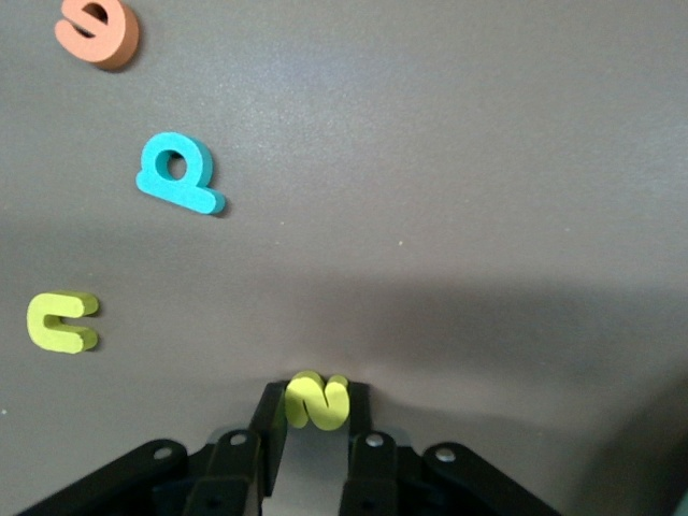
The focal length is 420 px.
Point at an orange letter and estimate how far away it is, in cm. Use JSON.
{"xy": [98, 28], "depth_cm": 14.6}
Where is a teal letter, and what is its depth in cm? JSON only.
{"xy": [177, 173], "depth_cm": 15.7}
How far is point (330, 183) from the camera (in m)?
0.151
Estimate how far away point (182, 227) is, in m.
0.159
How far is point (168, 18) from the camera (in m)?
0.151
